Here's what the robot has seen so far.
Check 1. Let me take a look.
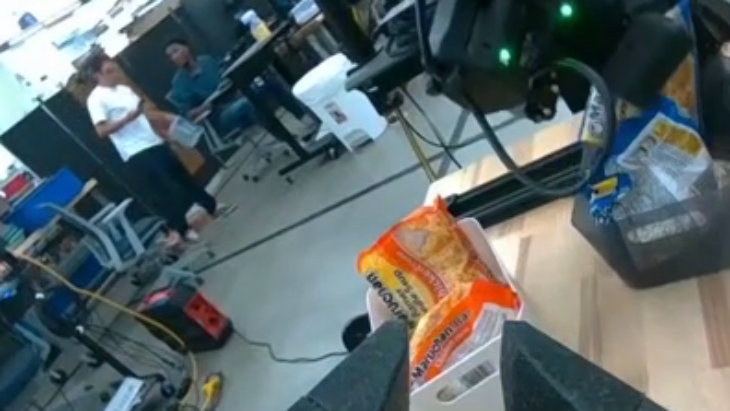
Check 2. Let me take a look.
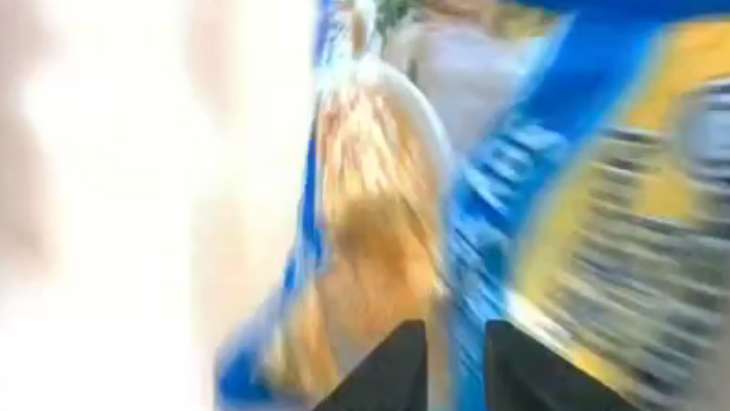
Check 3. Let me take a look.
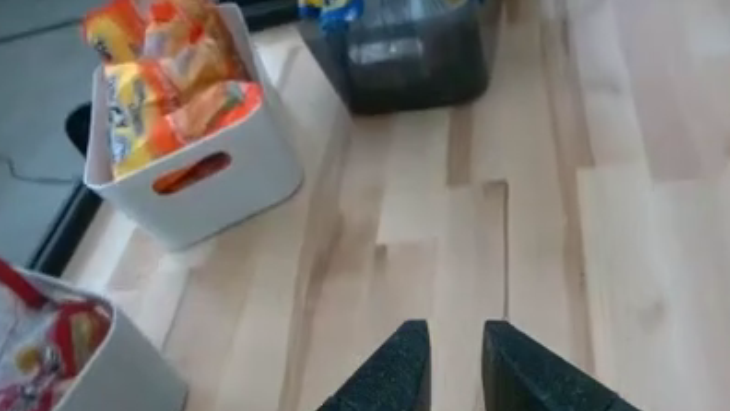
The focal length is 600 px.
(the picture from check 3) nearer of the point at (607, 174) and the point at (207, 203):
The point at (607, 174).
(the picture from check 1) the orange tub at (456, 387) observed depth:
1.5 ft.
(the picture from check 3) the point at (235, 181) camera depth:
1.4 ft.
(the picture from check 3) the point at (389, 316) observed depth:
1.1 ft.
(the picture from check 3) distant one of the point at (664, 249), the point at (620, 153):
The point at (620, 153).
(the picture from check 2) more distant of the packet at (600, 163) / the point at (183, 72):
The point at (183, 72).
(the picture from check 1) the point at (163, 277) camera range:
13.4 ft.
